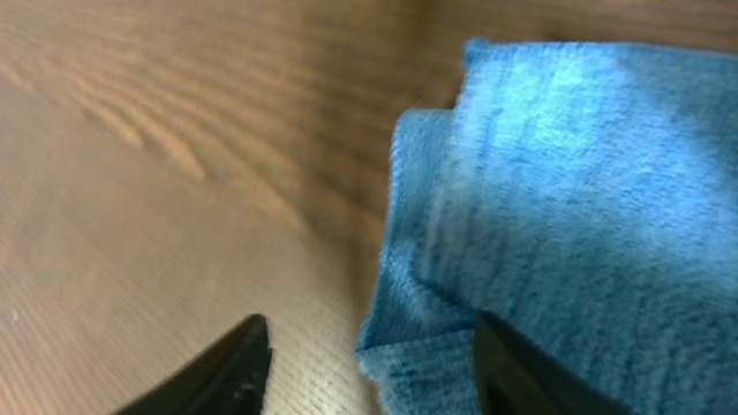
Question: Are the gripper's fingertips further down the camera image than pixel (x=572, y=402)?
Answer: no

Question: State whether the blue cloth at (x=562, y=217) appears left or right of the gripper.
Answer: right

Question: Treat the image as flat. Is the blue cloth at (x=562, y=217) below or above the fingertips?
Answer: above

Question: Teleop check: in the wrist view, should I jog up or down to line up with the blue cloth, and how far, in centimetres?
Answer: up: 2.5

